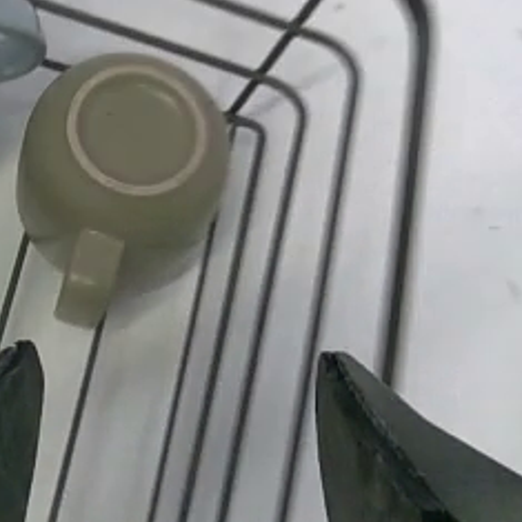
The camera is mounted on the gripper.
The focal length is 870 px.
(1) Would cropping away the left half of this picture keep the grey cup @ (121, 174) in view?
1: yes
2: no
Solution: 2
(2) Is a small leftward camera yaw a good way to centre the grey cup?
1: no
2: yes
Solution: 2
